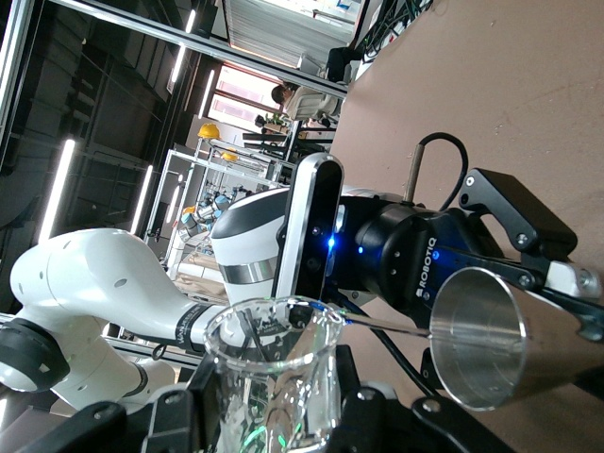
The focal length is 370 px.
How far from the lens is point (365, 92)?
43.30 inches

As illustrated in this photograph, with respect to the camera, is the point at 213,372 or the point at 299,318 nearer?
the point at 213,372

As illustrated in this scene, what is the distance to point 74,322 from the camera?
1.722ft

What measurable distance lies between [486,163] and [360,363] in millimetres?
370

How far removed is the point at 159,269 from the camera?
50.5 cm

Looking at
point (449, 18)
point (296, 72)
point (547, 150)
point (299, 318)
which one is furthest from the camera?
point (296, 72)

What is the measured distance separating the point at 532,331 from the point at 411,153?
0.528m

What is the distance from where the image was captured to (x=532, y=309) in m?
0.155

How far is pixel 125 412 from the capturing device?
0.354 ft

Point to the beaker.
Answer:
(274, 377)

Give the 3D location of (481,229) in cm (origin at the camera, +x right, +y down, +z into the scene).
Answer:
(11.8, 0.1, 24.1)

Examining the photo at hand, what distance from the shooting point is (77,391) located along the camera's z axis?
1.958 feet

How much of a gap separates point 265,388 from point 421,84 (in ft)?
2.253

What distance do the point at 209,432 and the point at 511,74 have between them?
0.475m

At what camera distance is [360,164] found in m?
0.946

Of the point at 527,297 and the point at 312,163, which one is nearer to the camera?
the point at 527,297

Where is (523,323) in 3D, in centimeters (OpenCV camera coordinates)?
(9.0, 3.9, 14.9)

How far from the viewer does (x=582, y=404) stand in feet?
0.798
